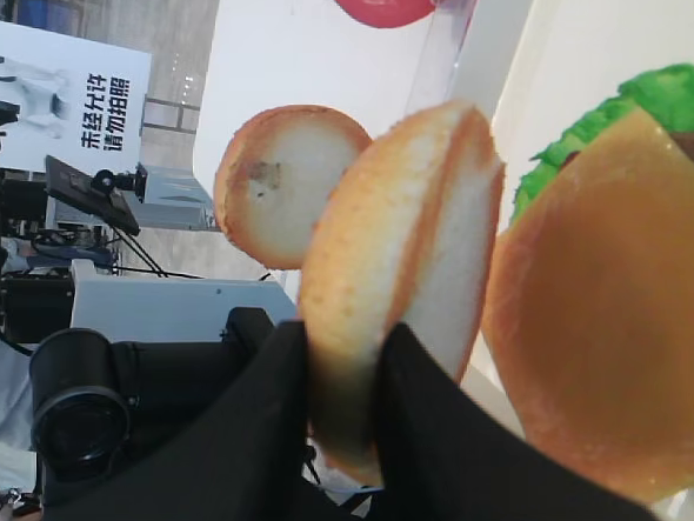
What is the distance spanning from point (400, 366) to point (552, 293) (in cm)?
8.8

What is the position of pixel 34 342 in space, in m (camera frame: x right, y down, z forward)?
(-0.474, 0.125, 0.881)

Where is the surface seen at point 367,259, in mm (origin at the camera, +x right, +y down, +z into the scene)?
(4, 0, 106)

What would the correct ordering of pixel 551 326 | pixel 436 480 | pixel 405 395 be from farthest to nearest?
pixel 551 326 → pixel 405 395 → pixel 436 480

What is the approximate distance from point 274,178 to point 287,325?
0.194 meters

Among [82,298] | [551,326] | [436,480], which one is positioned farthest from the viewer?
[82,298]

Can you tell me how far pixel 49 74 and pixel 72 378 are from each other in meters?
2.287

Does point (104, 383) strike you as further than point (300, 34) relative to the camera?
No

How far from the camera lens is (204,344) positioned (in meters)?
0.477

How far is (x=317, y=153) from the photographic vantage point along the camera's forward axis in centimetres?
30.5

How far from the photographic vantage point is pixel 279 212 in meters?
0.307

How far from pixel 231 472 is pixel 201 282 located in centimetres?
92.7

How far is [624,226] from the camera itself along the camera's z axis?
14.9 cm

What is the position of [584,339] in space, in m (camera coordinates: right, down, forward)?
(0.064, 0.021, 0.157)

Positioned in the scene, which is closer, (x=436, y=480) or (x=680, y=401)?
(x=436, y=480)

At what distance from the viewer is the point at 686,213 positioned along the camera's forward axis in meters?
0.135

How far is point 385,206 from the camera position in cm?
10.8

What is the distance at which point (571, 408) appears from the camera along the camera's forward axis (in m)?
0.160

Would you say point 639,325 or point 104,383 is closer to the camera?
point 639,325

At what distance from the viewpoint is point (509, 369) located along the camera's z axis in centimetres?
18.3

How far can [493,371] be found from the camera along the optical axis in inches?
10.36

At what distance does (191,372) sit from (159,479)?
1.305 feet
